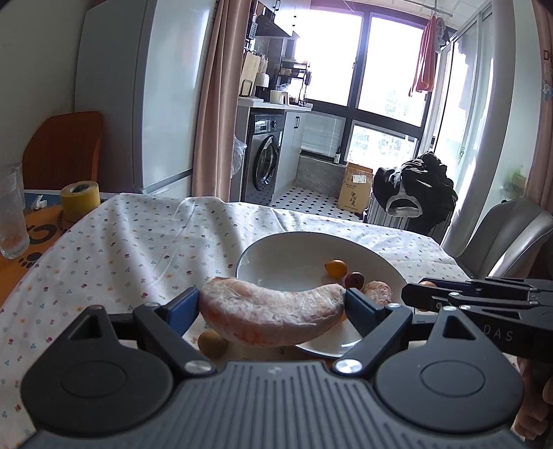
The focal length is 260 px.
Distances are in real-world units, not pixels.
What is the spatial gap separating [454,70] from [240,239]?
91.13 inches

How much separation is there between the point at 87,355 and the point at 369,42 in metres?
2.97

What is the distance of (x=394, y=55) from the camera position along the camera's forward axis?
1.95 m

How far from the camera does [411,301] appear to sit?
0.17 metres

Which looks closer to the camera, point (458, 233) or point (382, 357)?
point (382, 357)

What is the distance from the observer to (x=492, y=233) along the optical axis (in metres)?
0.88

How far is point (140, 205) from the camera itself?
439 millimetres

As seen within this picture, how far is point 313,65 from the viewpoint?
238.7 centimetres

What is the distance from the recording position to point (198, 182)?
118.2 centimetres

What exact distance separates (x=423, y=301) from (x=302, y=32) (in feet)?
9.27

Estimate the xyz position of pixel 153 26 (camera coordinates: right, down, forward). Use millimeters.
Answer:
(-411, -700, 598)

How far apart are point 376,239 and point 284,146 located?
1931 millimetres

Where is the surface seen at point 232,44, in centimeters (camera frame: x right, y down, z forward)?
(-19.4, -86.7, 96.0)

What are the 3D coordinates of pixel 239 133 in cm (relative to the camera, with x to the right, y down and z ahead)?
(-21.2, -60.0, 150.6)

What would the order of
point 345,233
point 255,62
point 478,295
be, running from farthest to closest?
point 255,62 → point 345,233 → point 478,295

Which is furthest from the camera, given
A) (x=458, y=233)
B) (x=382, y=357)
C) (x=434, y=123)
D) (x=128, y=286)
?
(x=434, y=123)

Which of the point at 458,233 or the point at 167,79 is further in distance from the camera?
the point at 458,233

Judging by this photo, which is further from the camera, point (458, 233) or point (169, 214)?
point (458, 233)

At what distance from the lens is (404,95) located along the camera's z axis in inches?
83.41

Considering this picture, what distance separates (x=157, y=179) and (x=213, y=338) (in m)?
0.90

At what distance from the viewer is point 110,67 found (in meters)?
0.70

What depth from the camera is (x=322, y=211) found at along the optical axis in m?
2.37

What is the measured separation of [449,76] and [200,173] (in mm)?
2106
